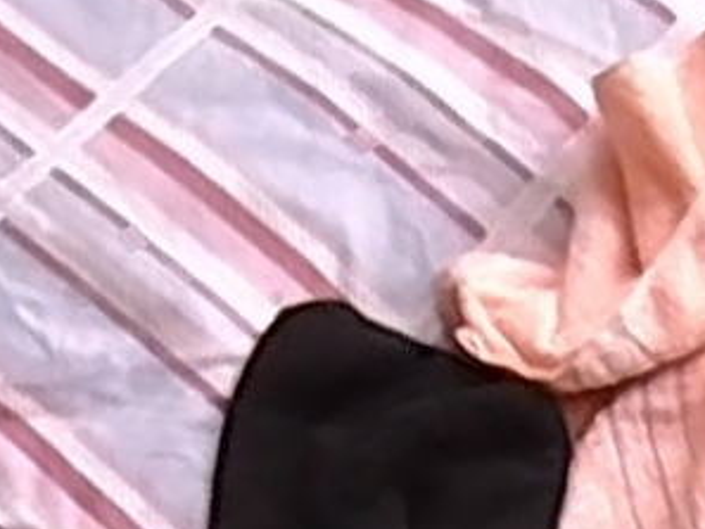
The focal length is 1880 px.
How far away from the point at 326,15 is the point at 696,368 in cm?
28.0

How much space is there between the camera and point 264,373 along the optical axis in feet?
2.97

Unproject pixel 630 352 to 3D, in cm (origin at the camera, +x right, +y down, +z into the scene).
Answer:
(12.7, 4.0, 85.6)

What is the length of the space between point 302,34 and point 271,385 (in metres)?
0.20

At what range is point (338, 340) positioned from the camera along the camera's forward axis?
0.91 m

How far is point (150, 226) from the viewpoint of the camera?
0.95 meters

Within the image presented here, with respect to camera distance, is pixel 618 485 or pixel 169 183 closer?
pixel 618 485

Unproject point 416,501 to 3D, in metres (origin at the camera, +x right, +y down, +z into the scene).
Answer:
(0.029, 0.108, 0.856)

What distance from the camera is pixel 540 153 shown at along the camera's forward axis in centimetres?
94.1

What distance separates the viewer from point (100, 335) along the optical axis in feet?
3.06

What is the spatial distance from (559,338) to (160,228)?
0.21 m

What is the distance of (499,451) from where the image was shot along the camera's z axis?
858 millimetres

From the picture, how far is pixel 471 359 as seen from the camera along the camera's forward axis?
88.4 centimetres

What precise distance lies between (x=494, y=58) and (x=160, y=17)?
0.18m

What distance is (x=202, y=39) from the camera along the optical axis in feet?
3.28

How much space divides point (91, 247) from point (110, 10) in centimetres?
14.6

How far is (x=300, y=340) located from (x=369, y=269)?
55mm

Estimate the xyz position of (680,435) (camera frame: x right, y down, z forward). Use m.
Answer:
(0.152, 0.079, 0.863)

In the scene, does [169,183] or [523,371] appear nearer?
[523,371]

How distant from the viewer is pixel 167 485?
0.91 meters
